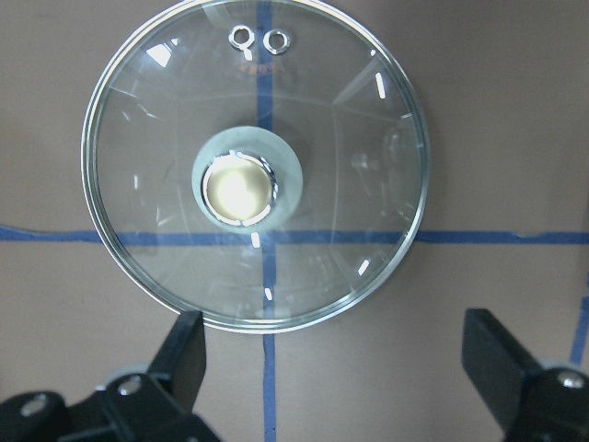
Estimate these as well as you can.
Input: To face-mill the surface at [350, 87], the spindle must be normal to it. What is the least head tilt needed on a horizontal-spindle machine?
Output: 90°
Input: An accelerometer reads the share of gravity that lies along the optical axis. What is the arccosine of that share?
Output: 16°
